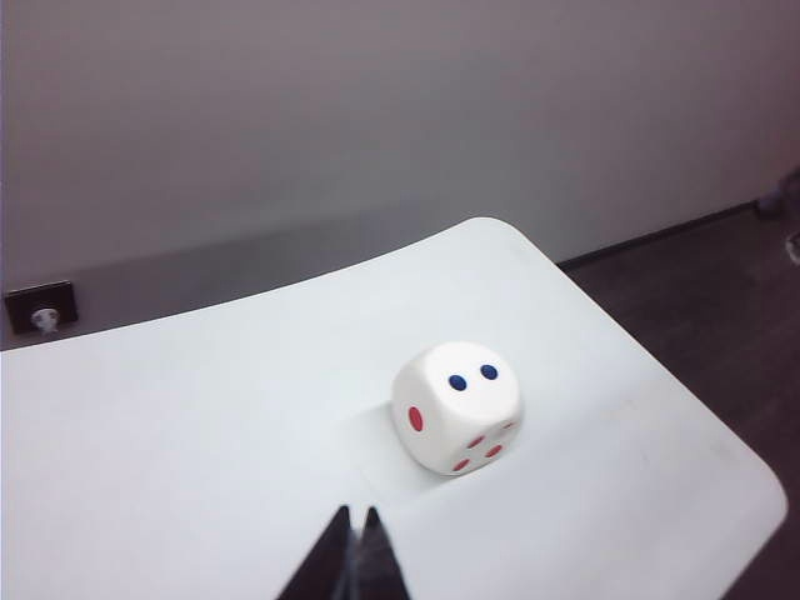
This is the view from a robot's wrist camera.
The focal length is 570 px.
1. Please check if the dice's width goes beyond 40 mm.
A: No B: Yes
B
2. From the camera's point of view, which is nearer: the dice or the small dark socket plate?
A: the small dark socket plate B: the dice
B
